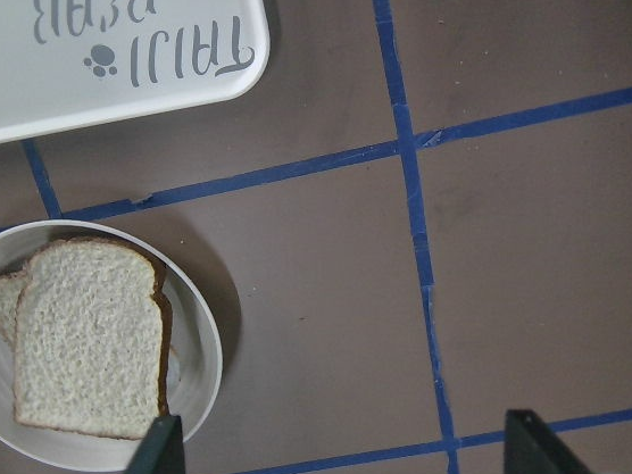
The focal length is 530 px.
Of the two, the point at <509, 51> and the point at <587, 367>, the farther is the point at <587, 367>.
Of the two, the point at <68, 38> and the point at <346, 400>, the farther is the point at <346, 400>.
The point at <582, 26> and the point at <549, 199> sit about 109 mm from each other.
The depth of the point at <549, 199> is 356 mm.
